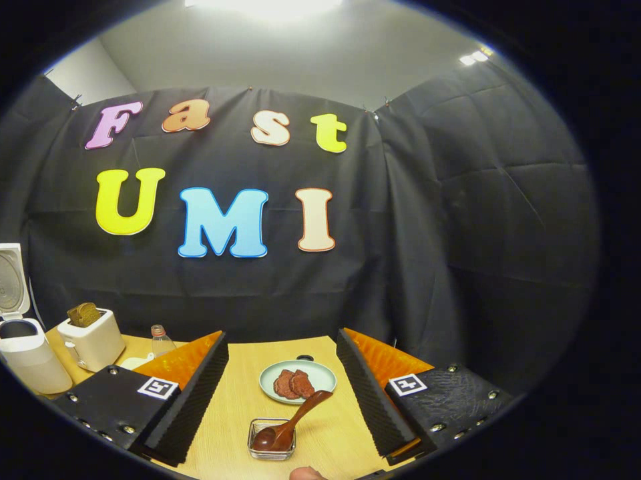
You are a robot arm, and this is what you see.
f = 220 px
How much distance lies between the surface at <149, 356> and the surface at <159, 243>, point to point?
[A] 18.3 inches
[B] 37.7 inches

A

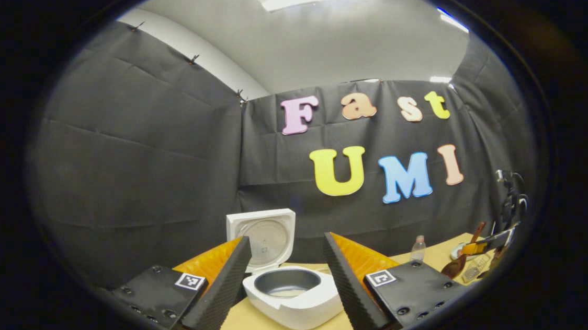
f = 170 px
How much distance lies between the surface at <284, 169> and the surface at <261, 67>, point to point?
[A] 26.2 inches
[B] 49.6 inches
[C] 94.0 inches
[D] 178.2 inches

C

